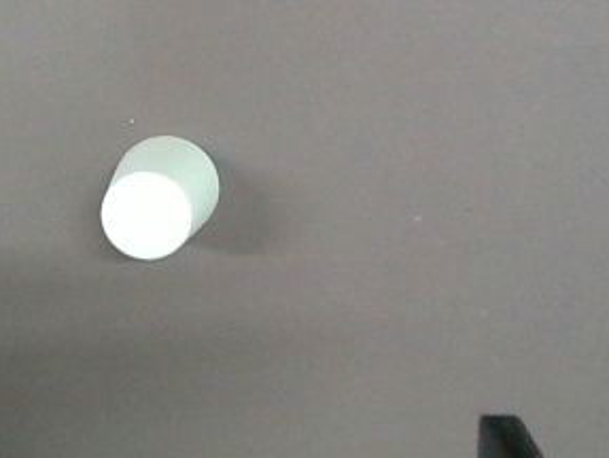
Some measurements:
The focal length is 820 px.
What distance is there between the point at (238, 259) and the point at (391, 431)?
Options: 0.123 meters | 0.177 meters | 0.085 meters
0.177 meters

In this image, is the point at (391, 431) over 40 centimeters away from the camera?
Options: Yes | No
Yes

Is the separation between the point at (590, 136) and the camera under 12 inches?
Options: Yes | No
No

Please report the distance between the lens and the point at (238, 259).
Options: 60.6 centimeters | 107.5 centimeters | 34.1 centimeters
60.6 centimeters

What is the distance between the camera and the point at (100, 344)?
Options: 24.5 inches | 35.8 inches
24.5 inches

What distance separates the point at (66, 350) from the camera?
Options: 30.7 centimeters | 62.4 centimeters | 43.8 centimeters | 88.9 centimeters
62.4 centimeters

